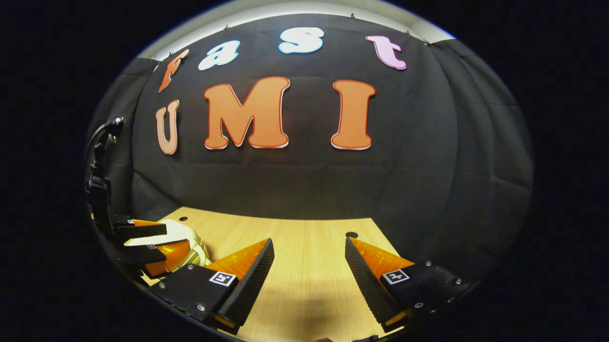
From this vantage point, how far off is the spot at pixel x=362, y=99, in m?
Approximately 0.474 meters.
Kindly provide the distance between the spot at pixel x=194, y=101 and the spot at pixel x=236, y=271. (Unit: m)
Approximately 0.743 meters.
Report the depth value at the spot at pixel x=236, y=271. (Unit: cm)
Approximately 7.9 centimeters.
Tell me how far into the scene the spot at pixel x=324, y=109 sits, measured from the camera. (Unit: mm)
Approximately 492 millimeters.
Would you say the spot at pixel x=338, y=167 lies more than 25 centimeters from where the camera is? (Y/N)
Y.
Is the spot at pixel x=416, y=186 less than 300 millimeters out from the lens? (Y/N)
N.
